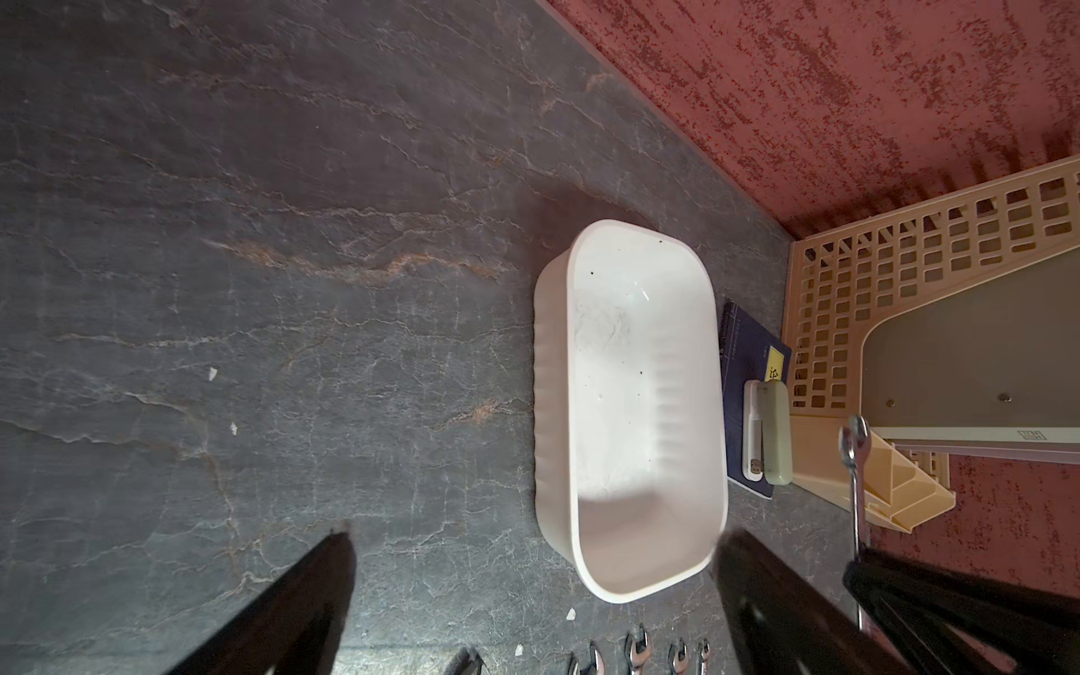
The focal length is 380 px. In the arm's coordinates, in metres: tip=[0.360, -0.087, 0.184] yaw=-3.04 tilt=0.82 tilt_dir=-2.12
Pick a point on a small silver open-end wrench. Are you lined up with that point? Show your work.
Small silver open-end wrench: at (639, 645)
Where the gripper would land, going straight down: (384, 459)
Offset right in the image ≈ 0.221 m
Offset up in the image ≈ -0.166 m
Image right, in the arm's axes = (cos(yaw), sin(yaw)) = (cos(-3.04), sin(-3.04)) = (-0.995, -0.101)
Image up, in the arm's axes = (-sin(yaw), cos(yaw)) = (0.101, -0.995)
Move = offset right * image right + offset up * image up = 0.221 * (-0.995, -0.101) + (-0.166) * (0.101, -0.995) = (-0.237, 0.143) m
New position = tip + move = (0.360, -0.087) + (-0.237, 0.143) = (0.123, 0.056) m
Length of the move = sqrt((-0.237)^2 + 0.143^2) = 0.277 m
Lined up (within 0.02 m)? 0.277 >= 0.02, so no
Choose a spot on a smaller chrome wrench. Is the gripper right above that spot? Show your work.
Smaller chrome wrench: at (676, 655)
Where the gripper would land, going straight down: (384, 459)
Offset right in the image ≈ 0.267 m
Offset up in the image ≈ -0.187 m
Image right, in the arm's axes = (cos(yaw), sin(yaw)) = (cos(-3.04), sin(-3.04)) = (-0.995, -0.101)
Image up, in the arm's axes = (-sin(yaw), cos(yaw)) = (0.101, -0.995)
Move = offset right * image right + offset up * image up = 0.267 * (-0.995, -0.101) + (-0.187) * (0.101, -0.995) = (-0.285, 0.159) m
New position = tip + move = (0.360, -0.087) + (-0.285, 0.159) = (0.075, 0.072) m
Length of the move = sqrt((-0.285)^2 + 0.159^2) = 0.326 m
Lined up (within 0.02 m)? 0.326 >= 0.02, so no
